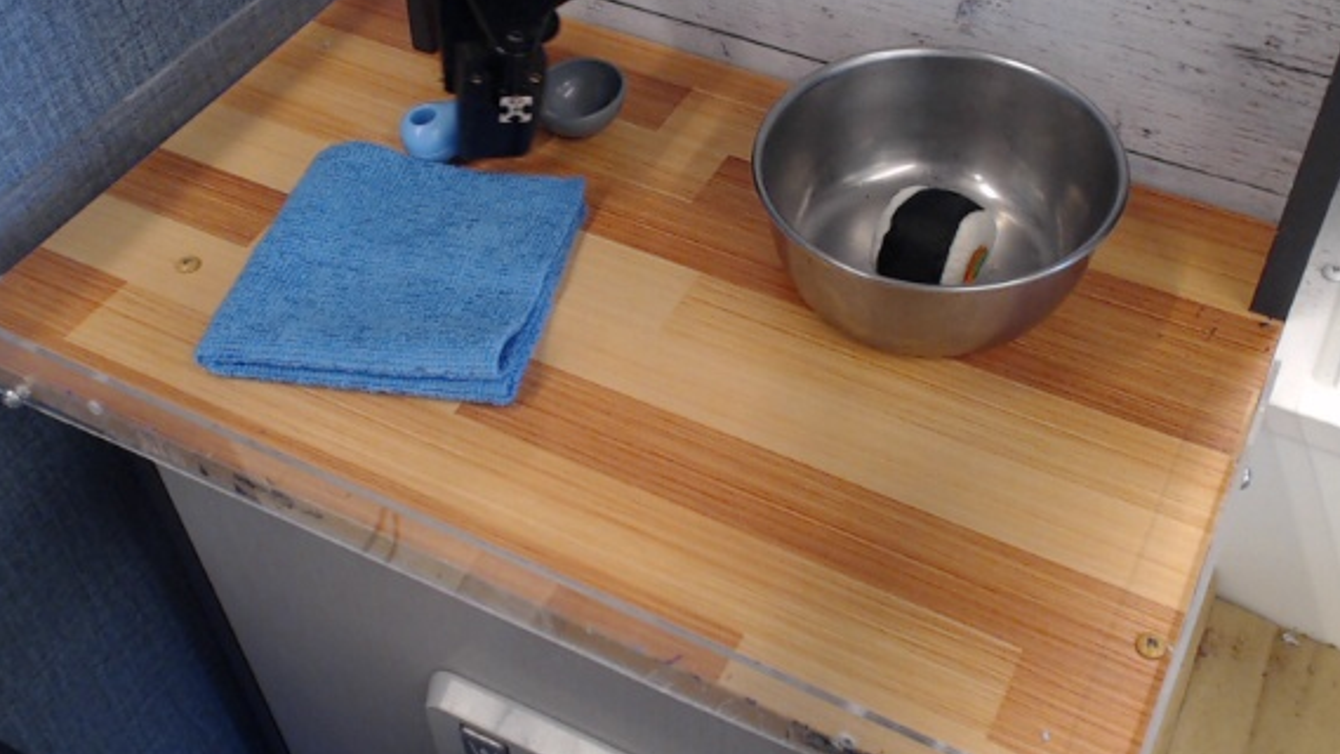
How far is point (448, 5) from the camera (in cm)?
52.2
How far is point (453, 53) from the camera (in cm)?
53.7
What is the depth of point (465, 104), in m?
0.484
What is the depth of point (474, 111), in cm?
48.7
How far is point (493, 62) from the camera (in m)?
0.474
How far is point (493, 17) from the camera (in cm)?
46.6
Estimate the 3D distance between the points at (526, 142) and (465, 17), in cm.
5.9
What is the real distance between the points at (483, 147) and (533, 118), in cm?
2.5
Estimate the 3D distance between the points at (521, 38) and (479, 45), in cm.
2.4
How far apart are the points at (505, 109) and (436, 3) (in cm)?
7.3
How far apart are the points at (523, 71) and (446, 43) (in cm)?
6.7
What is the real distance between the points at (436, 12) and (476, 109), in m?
0.059
